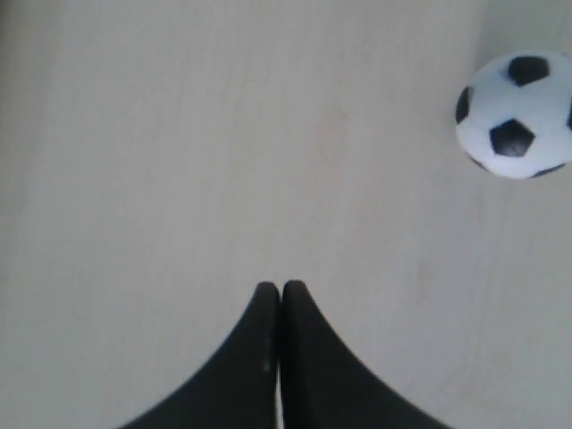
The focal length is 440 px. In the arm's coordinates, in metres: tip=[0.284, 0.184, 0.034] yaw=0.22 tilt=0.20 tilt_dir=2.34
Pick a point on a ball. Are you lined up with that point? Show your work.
Ball: at (515, 115)
Spot straight below the gripper: (293, 264)
Error right in the picture ~ 0.057 m
Error up in the picture ~ 0.054 m
Picture right, in the arm's axes = (cos(yaw), sin(yaw)) = (cos(0.22), sin(0.22)) = (0.976, 0.218)
Picture up, in the arm's axes = (-sin(yaw), cos(yaw)) = (-0.218, 0.976)
Move = error right * picture right + error up * picture up = 0.057 * (0.976, 0.218) + 0.054 * (-0.218, 0.976) = (0.044, 0.065) m
New position = tip + move = (0.284, 0.184) + (0.044, 0.065) = (0.328, 0.249) m
Distance to move = sqrt(0.044**2 + 0.065**2) = 0.078 m
Lined up (within 0.02 m)? 0.078 >= 0.02, so no
